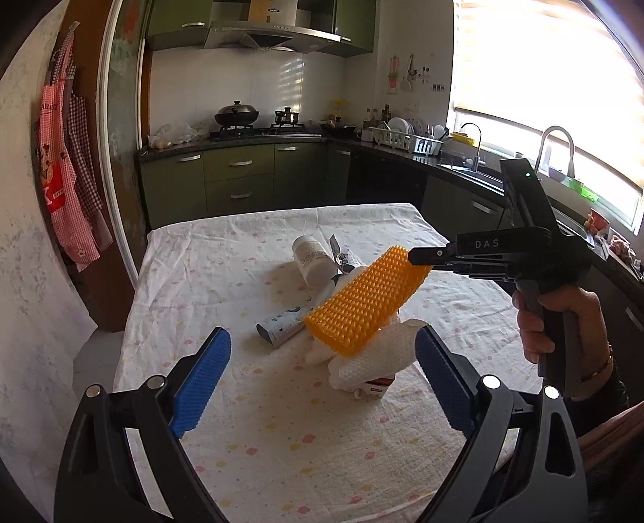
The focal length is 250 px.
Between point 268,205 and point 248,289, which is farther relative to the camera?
point 268,205

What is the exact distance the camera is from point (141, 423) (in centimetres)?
4.6

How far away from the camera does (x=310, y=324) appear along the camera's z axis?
0.212 meters

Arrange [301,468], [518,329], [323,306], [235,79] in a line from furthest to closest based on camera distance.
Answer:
[235,79]
[518,329]
[323,306]
[301,468]

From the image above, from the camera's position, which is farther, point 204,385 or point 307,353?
point 307,353

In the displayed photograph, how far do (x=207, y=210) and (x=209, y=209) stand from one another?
0.014 meters

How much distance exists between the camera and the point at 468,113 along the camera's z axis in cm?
116.9

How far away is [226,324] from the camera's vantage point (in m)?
0.271

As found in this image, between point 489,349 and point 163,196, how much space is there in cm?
161.5

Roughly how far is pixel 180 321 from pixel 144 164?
1.339 m

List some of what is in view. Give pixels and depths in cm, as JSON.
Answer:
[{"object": "orange foam sheet", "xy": [364, 300], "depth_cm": 22.1}]

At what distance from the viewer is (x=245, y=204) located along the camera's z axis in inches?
60.89

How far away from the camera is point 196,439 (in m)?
0.154

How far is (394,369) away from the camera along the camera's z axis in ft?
0.611

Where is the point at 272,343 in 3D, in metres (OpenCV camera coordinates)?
(-0.048, 0.081, 0.245)

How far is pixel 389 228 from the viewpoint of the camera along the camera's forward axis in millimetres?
522

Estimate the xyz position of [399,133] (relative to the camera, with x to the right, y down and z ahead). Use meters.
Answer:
(0.501, -0.822, 1.329)

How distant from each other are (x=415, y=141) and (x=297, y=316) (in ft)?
4.522
